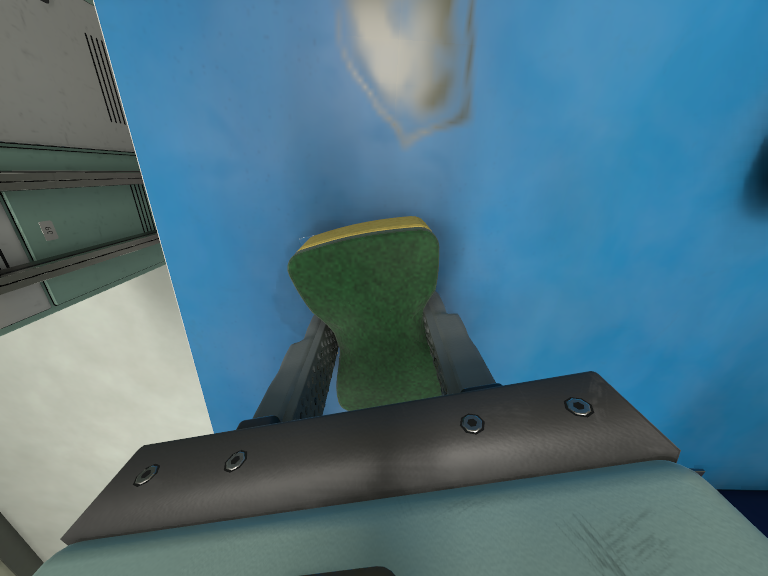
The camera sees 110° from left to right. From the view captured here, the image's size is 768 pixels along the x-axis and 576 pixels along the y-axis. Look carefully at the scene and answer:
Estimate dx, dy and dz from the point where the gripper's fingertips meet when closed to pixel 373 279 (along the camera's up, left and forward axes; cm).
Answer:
(1.9, 0.1, -3.5)

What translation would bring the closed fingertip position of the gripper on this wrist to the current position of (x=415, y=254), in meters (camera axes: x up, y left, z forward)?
(0.030, -0.017, -0.039)

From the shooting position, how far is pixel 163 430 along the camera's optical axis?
1.308 meters

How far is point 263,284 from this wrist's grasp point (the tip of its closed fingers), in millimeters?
67

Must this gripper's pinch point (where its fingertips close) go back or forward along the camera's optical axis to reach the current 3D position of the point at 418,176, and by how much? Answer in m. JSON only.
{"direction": "back", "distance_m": 0.021}

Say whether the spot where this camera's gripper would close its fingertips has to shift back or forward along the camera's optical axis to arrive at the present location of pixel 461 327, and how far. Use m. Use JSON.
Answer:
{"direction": "back", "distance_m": 0.045}

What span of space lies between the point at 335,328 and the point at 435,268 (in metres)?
0.055

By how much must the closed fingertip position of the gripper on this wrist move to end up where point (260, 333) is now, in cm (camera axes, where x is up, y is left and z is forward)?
(-1.2, 7.2, 1.3)

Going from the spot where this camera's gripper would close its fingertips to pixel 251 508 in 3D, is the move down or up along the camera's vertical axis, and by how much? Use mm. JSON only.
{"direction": "down", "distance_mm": 24}

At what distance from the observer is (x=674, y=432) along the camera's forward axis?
204 millimetres

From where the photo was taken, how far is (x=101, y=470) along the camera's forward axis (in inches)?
55.81

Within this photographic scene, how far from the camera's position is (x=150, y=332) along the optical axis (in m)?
1.090

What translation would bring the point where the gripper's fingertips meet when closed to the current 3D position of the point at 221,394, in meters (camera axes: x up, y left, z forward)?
(-0.057, 0.107, 0.032)

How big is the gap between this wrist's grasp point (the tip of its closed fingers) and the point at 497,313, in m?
0.072

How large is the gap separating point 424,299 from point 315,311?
50 mm

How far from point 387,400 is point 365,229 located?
0.297 ft

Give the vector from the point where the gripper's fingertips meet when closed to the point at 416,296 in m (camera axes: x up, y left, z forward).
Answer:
(0.012, -0.018, -0.030)

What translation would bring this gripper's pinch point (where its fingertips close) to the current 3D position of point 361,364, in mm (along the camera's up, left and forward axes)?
(-23, 8, -16)

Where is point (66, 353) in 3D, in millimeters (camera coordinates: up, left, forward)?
(-272, 1320, 1125)

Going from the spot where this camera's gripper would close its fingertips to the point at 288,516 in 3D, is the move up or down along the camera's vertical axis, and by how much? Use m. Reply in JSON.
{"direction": "down", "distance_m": 0.023}
